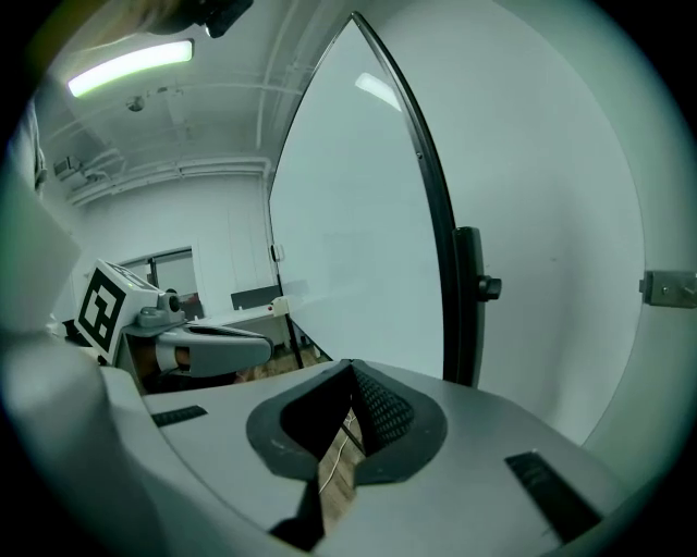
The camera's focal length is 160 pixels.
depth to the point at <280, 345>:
2.35m
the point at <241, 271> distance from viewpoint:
2.13m
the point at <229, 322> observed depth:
1.54m
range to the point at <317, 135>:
0.35m
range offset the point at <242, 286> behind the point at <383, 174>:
1.92m
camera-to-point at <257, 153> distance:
2.09m
